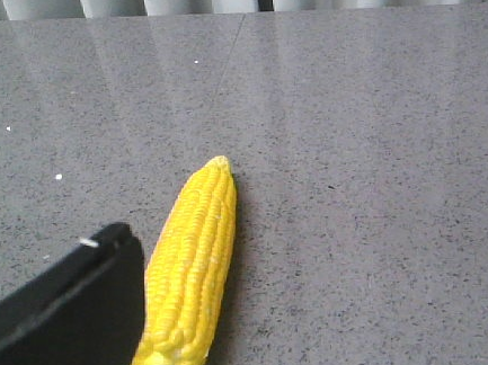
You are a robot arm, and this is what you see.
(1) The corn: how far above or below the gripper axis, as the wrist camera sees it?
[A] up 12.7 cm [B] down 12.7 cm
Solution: B
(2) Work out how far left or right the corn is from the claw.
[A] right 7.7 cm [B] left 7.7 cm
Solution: B
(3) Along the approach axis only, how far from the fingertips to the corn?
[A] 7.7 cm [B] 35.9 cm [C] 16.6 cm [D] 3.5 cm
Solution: C
